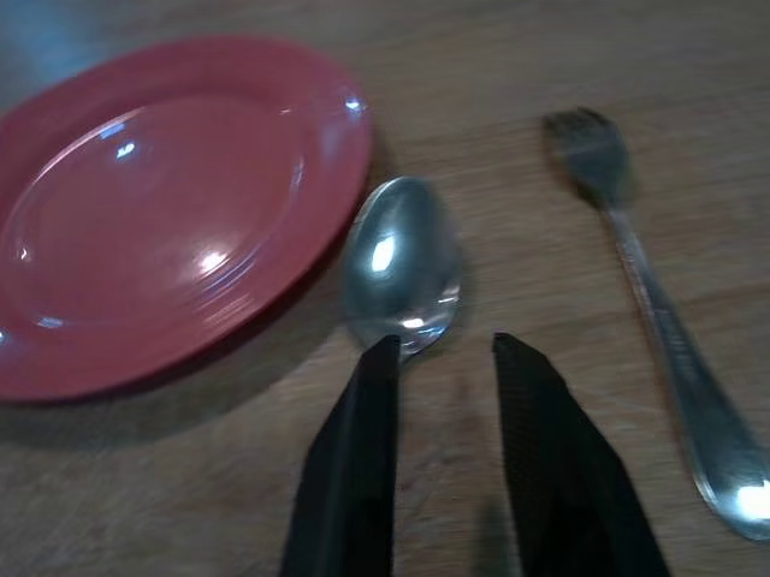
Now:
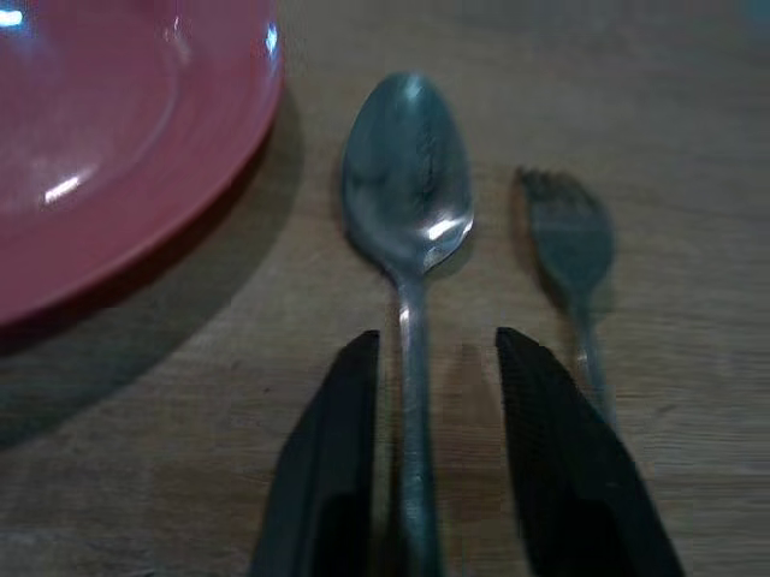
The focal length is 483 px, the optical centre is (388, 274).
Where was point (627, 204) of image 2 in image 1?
[639, 113]
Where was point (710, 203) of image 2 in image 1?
[716, 88]
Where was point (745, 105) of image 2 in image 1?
out of view
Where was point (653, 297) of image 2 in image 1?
[674, 178]
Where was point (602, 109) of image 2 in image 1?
[603, 43]
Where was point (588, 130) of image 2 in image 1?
[595, 64]
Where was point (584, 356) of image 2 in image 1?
[623, 235]
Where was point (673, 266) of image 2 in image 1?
[688, 149]
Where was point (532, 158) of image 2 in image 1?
[551, 103]
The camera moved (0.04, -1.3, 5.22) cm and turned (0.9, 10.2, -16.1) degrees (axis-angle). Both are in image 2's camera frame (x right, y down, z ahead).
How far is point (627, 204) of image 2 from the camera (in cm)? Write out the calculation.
Match in image 1: (639, 113)
Lens distortion: small
Corrected for the turn = (639, 113) rotated by (-0.9, -10.2, 16.1) degrees = (568, 192)
Parallax in x = 568 − 627 = -59 px
Pixels from centre = 568 − 388 = 180 px
Depth = (focal length × move right − pixels from centre × move ahead) ÷ parallax = (483 × 0.04 − 180 × 5.22) ÷ (-59) = (19.32 − 939.6) ÷ (-59) = -920.28 ÷ (-59) = 15.6 cm
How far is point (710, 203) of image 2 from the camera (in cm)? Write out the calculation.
Match in image 1: (716, 88)
Lens distortion: small
Corrected for the turn = (716, 88) rotated by (-0.9, -10.2, 16.1) degrees = (635, 191)
Parallax in x = 635 − 710 = -75 px
Pixels from centre = 635 − 388 = 247 px
Depth = (focal length × move right − pixels from centre × move ahead) ÷ parallax = (483 × 0.04 − 247 × 5.22) ÷ (-75) = (19.32 − 1289.34) ÷ (-75) = -1270.02 ÷ (-75) = 16.9 cm
